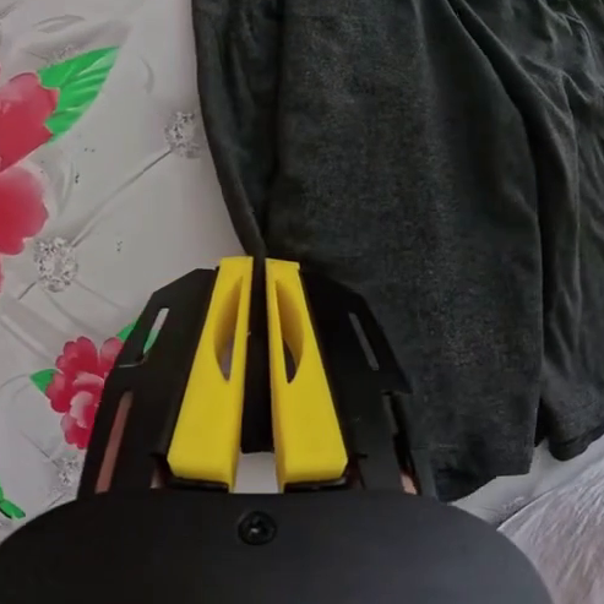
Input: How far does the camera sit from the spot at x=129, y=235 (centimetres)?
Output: 18.8 centimetres
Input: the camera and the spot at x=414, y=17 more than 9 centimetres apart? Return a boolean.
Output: true
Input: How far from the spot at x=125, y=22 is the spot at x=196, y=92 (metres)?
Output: 0.094 metres
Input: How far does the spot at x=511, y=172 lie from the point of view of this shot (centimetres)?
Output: 19.9 centimetres
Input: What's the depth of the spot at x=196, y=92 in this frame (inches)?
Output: 7.4 inches
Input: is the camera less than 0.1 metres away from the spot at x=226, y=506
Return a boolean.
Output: true
